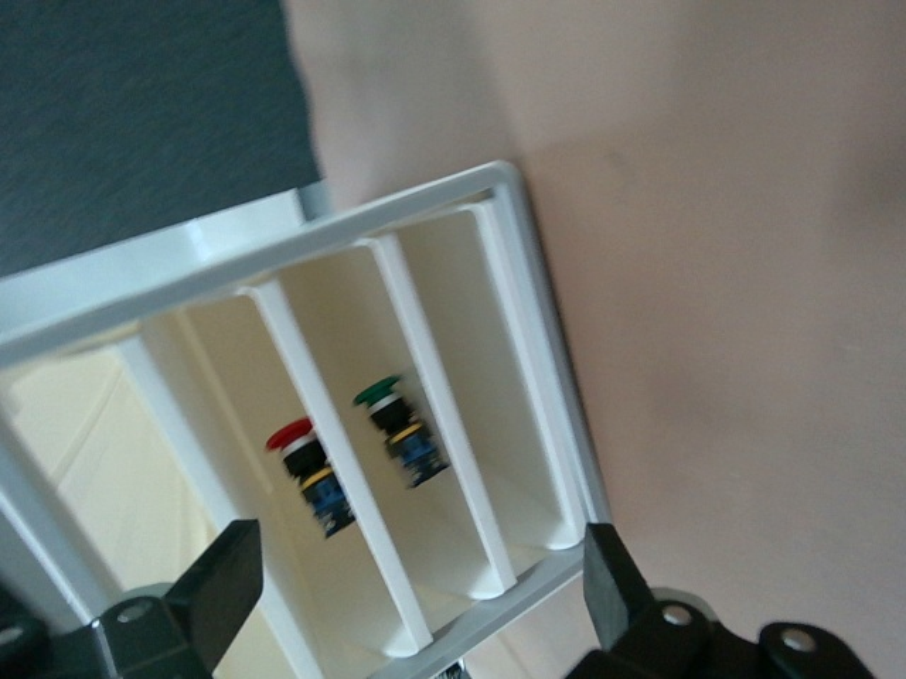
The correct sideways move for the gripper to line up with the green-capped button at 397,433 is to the left.
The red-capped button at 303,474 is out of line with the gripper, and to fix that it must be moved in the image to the right.
